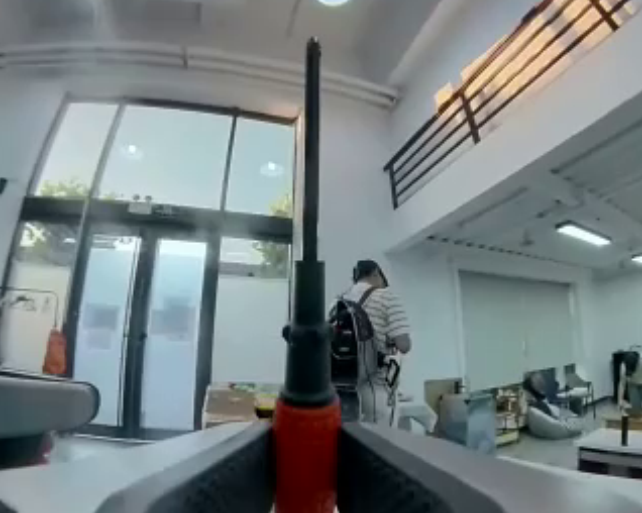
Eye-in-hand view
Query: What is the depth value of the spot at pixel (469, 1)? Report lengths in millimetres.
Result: Roughly 2799 millimetres.
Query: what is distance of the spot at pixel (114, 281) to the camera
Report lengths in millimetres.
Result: The camera is 3061 millimetres from the spot at pixel (114, 281).
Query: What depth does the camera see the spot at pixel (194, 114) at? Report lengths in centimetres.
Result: Close to 395.3 centimetres.
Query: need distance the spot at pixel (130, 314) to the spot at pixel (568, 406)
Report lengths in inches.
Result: I get 277.5 inches.
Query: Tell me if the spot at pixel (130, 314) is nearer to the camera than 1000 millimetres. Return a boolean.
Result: False
